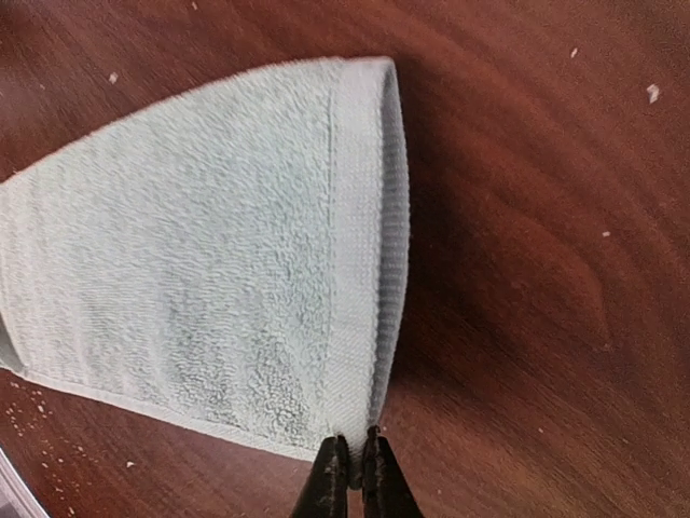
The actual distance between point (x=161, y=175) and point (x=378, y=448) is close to twelve centimetres.
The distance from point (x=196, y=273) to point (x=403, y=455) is ten centimetres.
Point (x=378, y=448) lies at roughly eight centimetres from the camera.
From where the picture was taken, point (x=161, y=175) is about thirteen centimetres away.
